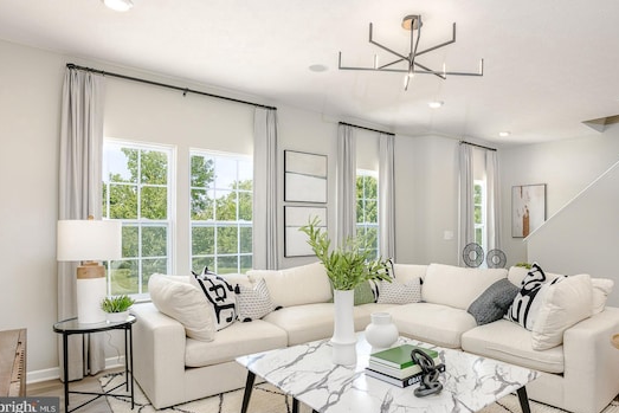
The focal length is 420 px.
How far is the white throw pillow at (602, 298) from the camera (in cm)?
327.7
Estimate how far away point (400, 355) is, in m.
2.204
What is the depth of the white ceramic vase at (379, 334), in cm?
248.6
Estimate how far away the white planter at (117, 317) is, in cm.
299.2
